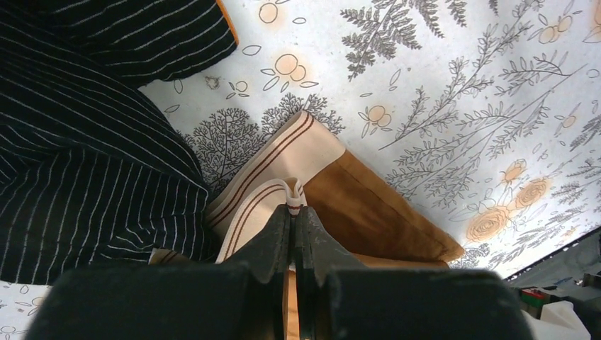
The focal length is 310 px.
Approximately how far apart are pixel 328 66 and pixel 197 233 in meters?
0.109

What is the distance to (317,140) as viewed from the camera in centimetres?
17.2

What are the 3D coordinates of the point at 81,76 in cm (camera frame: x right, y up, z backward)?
(-7.9, 3.5, -10.8)

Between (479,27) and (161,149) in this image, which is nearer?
(161,149)

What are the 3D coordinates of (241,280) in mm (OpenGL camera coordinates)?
(-7, -12, -35)

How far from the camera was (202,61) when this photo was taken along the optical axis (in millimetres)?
128

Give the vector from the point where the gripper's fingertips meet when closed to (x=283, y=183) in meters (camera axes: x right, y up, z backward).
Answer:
(-0.007, 0.014, -0.007)

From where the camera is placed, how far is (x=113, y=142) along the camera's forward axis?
10.9 cm

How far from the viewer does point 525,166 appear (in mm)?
229

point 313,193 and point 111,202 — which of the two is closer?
point 111,202

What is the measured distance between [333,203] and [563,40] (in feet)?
0.540

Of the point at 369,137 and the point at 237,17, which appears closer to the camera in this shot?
the point at 237,17

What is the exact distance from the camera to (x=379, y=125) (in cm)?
18.0

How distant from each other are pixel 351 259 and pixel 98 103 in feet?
0.332

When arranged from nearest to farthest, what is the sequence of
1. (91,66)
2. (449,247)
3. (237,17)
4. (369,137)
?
1. (91,66)
2. (237,17)
3. (369,137)
4. (449,247)

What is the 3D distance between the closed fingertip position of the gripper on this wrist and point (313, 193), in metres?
0.044

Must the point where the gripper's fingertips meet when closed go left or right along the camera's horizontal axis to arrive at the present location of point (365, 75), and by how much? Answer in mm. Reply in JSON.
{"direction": "right", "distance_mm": 36}

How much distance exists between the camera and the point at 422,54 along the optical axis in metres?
0.161

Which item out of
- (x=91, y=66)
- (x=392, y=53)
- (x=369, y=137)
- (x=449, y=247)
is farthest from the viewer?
(x=449, y=247)

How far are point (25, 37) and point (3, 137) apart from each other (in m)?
0.040

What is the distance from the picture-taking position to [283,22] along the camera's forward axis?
138 millimetres

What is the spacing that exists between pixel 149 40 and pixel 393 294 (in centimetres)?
12.3

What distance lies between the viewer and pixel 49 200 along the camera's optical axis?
0.123 metres

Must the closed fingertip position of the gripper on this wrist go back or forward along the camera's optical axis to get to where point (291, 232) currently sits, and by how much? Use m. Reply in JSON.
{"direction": "back", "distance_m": 0.044}

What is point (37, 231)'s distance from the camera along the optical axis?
0.120 metres

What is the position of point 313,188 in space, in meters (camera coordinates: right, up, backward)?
(0.007, -0.009, -0.189)
